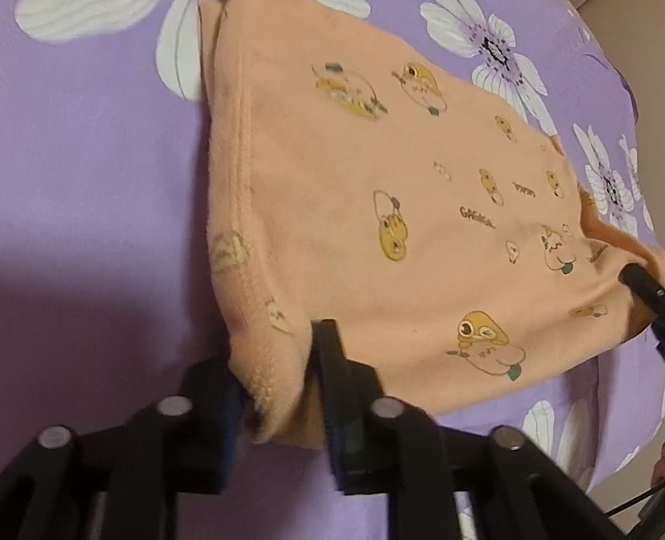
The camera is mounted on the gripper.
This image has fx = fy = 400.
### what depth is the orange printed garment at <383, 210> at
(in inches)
7 in

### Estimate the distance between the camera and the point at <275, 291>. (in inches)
5 in

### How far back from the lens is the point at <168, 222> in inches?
5 in

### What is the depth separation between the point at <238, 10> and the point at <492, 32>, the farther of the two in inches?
10 in

